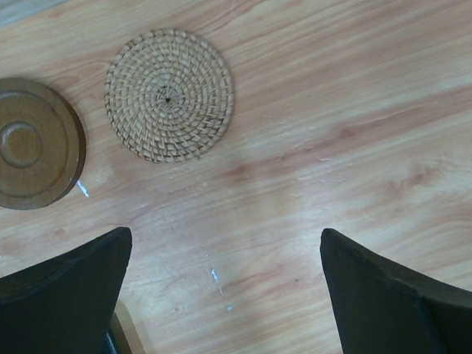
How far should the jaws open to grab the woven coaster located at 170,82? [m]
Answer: 0.106 m
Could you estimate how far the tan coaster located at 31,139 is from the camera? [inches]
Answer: 10.5 in
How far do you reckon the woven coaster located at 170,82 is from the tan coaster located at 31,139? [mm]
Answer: 128 mm
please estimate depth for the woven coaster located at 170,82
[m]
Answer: 0.258 m
